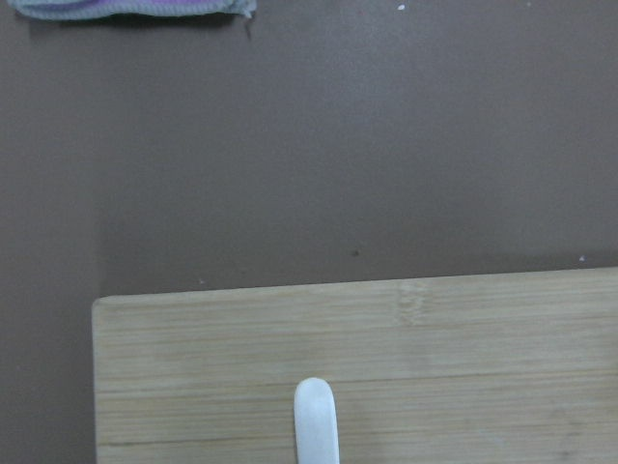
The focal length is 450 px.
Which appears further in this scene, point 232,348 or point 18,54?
point 18,54

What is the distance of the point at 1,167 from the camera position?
0.735ft

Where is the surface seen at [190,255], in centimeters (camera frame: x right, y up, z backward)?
(-5.9, -1.2, -21.9)

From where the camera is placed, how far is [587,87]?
21.7 centimetres

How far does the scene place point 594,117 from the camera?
0.216m

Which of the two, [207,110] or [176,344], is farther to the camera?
[207,110]

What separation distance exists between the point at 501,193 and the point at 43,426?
0.250 m

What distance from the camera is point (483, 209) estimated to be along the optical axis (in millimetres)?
216

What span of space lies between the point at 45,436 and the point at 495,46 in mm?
292

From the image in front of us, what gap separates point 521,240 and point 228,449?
16.6 centimetres

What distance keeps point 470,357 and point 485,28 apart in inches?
6.22

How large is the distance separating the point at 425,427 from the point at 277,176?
13.3cm

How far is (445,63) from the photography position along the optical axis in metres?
0.220

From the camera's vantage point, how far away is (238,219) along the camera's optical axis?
21.9 centimetres

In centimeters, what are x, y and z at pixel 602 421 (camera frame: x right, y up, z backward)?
(12.7, -8.3, -19.3)

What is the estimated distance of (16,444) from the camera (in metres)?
0.217

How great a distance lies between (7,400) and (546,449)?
25.3cm

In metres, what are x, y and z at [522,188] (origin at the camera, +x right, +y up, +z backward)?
(0.103, 0.020, -0.216)

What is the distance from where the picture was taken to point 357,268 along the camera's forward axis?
0.709 ft

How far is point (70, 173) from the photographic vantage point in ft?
0.731
